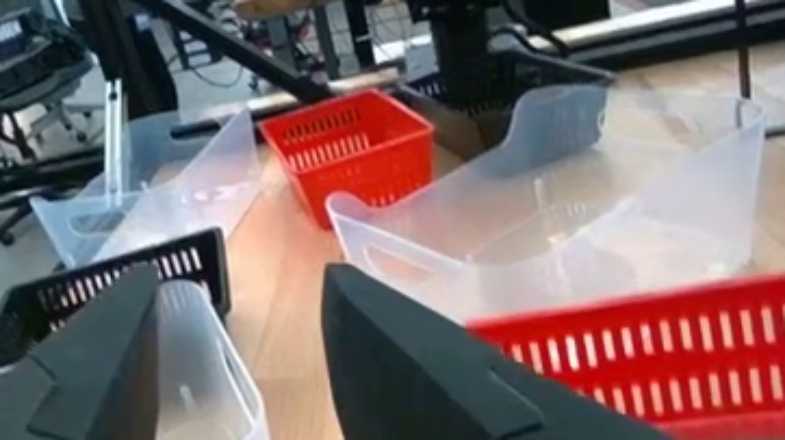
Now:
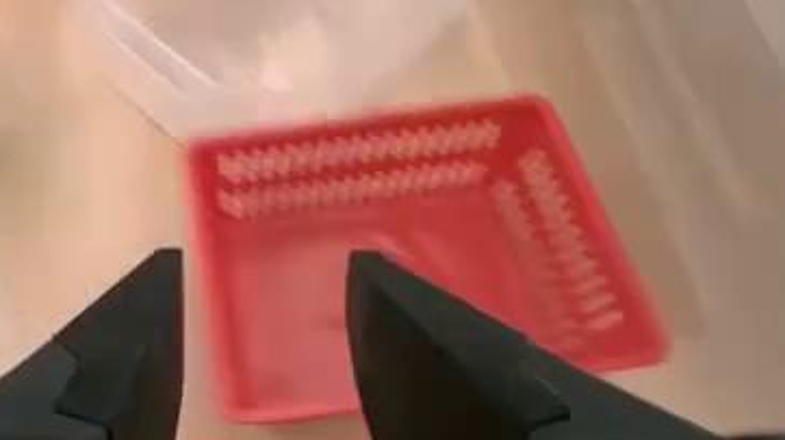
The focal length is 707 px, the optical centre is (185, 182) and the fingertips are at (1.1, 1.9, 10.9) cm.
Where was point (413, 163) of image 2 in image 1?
[724, 357]
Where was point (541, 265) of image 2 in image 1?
out of view
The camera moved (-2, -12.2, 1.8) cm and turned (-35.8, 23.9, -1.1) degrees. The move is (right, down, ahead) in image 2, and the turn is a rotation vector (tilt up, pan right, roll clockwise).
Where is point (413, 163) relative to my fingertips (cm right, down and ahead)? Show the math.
Same point in image 1: (724, 357)
Lens distortion: small
With the camera's turn undone = (724, 357) rotated by (35.8, -23.9, 1.1) degrees = (362, -92)
Parallax in y = -92 - 163 = -255 px
Pixels from centre = -92 - 182 = -274 px
Depth = (focal length * move down - pixels from centre * move ahead) / parallax = (707 * (-12.2) - (-274) * 1.8) / (-255) = (-8625.4 - (-493.2)) / (-255) = -8132.2 / (-255) = 31.9 cm
Right of the camera = (x - centre x) * depth / focal length = (413 - 185) * 31.9 / 707 = 10.3 cm
Down from the camera = (y - centre y) * depth / focal length = (163 - 182) * 31.9 / 707 = -0.9 cm
Offset = (right, down, depth) - fingertips = (10.3, -0.9, 31.9) - (1.1, 1.9, 10.9) = (9.2, -2.8, 21.0) cm
Between the fingers? no
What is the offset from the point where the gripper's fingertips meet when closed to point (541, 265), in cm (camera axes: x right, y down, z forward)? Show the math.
Same point in image 1: out of view, so can't triangulate
Depth by eye ~ 30.5 cm
Right of the camera = (x - centre x) * depth / focal length = (541 - 185) * 30.5 / 707 = 15.4 cm
Down from the camera = (y - centre y) * depth / focal length = (265 - 182) * 30.5 / 707 = 3.6 cm
Offset = (right, down, depth) - fingertips = (15.4, 3.6, 30.5) - (1.1, 1.9, 10.9) = (14.3, 1.7, 19.6) cm
Between the fingers? no
